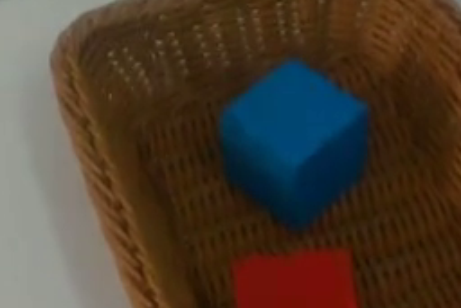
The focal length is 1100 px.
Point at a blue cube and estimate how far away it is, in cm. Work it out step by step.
Position in the image: (294, 135)
Edge pixels: (247, 92), (345, 190)
Apparent span = √((345 - 247)² + (190 - 92)²) = 139 px
True span ≈ 6.9 cm
Distance = focal length · true span / apparent span = 1100 · 6.9 / 139 = 54.6 cm
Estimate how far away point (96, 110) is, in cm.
52.2
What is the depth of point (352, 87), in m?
0.584
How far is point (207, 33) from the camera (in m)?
0.568
